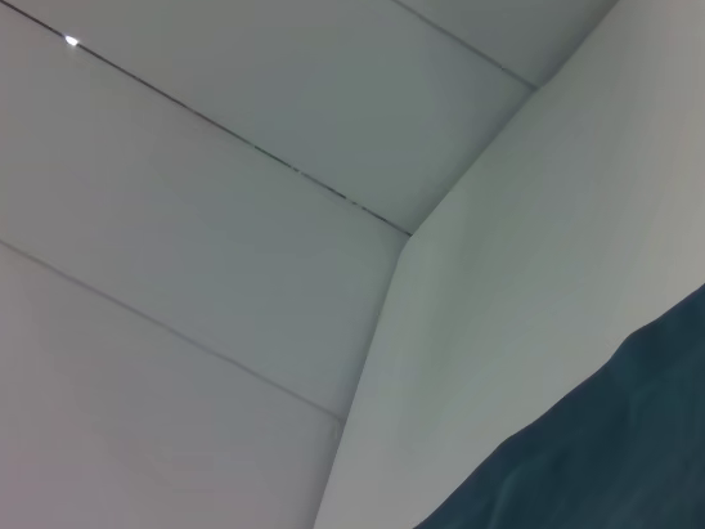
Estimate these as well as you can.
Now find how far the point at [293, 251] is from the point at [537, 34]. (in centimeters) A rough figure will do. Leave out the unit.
49
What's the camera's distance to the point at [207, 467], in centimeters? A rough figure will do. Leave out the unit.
102
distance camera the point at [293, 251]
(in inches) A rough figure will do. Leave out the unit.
49
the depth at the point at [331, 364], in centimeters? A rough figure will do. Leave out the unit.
117
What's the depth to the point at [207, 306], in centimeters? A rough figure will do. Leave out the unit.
113
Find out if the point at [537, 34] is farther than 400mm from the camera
Yes
